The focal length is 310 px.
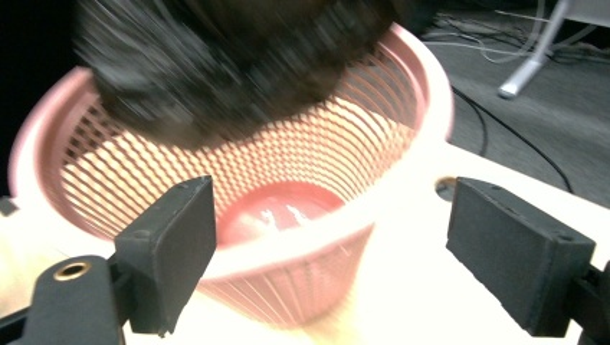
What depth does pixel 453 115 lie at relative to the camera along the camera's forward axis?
1.49 m

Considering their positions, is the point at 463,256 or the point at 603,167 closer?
the point at 463,256

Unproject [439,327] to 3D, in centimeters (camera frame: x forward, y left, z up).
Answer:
(33.2, -14.4, -16.6)

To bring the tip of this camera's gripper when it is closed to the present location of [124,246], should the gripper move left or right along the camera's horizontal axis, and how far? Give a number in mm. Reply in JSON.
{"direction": "left", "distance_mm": 45}

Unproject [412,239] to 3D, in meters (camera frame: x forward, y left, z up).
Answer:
(0.402, -0.138, -0.087)

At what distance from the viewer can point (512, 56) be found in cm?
176.9

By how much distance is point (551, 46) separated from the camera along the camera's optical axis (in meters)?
1.71

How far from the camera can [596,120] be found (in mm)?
1389

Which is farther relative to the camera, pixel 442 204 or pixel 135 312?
pixel 442 204

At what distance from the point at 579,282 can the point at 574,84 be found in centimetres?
204.7

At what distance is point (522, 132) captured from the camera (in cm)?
138.1

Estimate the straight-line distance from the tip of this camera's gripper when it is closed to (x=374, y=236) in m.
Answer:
0.32

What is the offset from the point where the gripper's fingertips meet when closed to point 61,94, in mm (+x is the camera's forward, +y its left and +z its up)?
(115, 187, 64)

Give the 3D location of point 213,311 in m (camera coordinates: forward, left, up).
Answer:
(0.365, 0.107, -0.163)

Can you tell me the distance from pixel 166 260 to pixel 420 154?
135 mm

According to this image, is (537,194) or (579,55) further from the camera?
(579,55)

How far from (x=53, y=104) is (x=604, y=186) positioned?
161.9cm

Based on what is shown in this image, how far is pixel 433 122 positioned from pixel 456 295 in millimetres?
263

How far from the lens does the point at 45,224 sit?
0.16m

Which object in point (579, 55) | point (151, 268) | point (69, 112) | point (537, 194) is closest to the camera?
point (151, 268)

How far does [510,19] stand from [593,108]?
90.1cm

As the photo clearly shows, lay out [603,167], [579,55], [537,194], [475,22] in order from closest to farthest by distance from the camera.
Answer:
[537,194]
[603,167]
[579,55]
[475,22]

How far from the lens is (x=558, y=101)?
4.898 feet

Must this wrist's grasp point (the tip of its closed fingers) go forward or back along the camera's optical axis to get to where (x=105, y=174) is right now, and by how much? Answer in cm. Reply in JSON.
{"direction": "forward", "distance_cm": 13.5}

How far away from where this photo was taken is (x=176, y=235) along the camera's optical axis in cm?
7.1

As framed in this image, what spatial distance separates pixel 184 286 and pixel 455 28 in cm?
240.5

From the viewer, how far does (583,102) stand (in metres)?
1.47
